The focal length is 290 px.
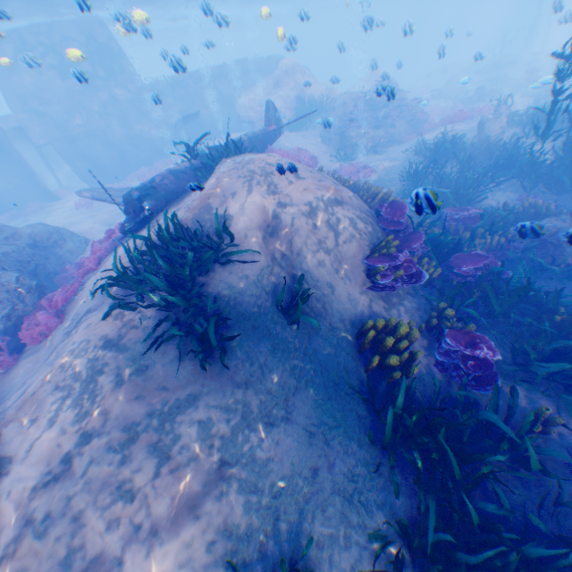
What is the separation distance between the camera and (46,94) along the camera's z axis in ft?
75.0

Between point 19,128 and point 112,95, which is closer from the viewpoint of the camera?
point 19,128

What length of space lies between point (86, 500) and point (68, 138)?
2690 cm

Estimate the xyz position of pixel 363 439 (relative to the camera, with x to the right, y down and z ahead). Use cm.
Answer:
(128, 253, 472)

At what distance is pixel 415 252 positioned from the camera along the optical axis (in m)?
7.53

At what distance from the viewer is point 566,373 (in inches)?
207

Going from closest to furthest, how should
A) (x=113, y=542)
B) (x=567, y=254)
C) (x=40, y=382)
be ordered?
(x=113, y=542) → (x=40, y=382) → (x=567, y=254)

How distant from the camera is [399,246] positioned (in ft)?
24.4

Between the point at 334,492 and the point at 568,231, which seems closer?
the point at 334,492

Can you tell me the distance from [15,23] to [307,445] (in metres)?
43.2

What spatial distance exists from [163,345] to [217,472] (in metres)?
2.32

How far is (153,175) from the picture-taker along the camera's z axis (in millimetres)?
20703

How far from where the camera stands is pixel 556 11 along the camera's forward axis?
12703mm

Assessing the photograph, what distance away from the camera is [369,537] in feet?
12.9

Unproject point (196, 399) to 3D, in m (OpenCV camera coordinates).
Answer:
(-1.50, 1.91, 4.79)

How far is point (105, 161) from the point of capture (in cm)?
2366

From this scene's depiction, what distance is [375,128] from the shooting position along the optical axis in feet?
63.6

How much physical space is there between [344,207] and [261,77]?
29.6 m

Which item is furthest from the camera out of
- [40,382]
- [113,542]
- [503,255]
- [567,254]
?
[503,255]

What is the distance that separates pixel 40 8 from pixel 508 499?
41043mm

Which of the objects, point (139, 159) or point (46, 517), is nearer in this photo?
point (46, 517)

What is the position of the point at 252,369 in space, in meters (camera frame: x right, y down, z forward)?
(-0.63, 1.56, 5.34)

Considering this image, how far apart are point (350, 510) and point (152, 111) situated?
3052cm
